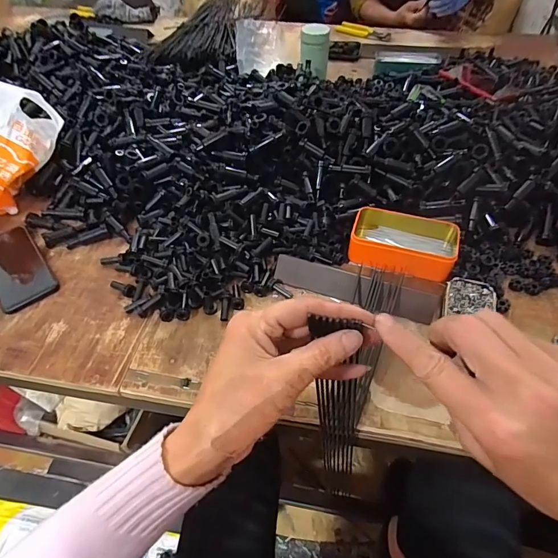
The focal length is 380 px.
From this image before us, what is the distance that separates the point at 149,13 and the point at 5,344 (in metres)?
1.053

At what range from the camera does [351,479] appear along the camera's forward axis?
3.329 ft

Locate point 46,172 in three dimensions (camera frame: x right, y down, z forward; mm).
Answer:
(-394, -181, 651)

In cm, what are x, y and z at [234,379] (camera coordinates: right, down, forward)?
(-2.7, 6.1, 23.3)

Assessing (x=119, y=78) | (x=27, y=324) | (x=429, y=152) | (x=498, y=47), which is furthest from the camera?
(x=498, y=47)

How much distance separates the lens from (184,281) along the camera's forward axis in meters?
0.529

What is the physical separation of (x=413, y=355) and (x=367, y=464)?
94.4 centimetres

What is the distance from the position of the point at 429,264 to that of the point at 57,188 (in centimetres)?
60.8

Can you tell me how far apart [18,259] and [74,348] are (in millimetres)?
305

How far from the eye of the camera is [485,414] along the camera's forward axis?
0.185m

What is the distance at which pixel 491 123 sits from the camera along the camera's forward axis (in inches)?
24.21

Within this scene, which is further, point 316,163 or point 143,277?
point 316,163

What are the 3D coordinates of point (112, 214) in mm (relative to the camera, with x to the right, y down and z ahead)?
(-264, -102, 608)

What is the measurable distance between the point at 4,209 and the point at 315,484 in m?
0.949

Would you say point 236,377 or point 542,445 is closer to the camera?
point 542,445

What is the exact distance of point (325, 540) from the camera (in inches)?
37.24

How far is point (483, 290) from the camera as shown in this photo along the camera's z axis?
1.649 feet

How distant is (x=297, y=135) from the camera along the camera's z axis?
63.1cm

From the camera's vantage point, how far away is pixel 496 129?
0.607m

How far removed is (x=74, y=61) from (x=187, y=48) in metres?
0.248

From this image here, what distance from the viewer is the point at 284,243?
0.556 m

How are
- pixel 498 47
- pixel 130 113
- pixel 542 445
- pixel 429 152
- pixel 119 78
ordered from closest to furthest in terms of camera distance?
pixel 542 445, pixel 429 152, pixel 130 113, pixel 119 78, pixel 498 47

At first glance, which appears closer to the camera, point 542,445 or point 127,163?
point 542,445
